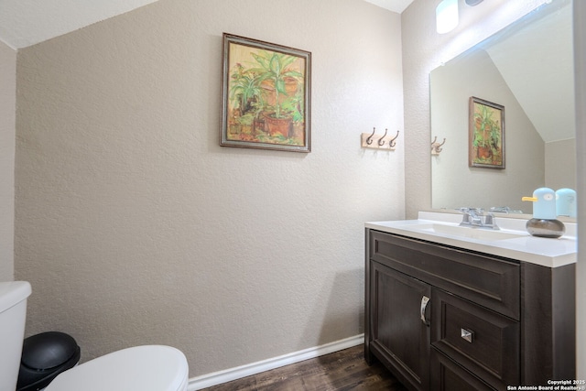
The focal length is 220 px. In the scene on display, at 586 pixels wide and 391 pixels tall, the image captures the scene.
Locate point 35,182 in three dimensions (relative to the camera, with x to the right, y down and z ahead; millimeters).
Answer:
(-1175, -58, 1008)

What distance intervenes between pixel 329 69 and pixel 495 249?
1346mm

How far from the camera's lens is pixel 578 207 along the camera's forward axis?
0.35m

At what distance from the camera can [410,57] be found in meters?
1.64

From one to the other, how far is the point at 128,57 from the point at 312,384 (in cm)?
197

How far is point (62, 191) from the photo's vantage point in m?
1.04

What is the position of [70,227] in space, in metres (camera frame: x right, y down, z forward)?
(-1.05, 0.15, 1.04)

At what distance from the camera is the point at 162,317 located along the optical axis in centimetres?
115

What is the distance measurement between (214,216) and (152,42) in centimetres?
97

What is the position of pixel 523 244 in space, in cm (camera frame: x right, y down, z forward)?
(81, 17, 78)

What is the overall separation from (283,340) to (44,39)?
1.97 meters

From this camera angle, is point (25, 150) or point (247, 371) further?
point (247, 371)

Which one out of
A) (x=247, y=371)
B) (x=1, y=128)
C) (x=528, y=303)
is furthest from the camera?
(x=247, y=371)

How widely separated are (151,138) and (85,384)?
1.00 m

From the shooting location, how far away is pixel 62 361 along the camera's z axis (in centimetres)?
88

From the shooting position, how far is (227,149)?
1270 millimetres

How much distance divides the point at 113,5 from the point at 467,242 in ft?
6.13

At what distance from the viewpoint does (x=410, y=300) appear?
3.43 feet

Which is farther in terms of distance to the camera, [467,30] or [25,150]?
[467,30]

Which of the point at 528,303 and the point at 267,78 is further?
the point at 267,78

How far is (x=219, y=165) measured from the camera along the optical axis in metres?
1.25

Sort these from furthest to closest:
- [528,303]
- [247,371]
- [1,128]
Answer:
[247,371], [1,128], [528,303]

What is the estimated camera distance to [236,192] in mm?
1281
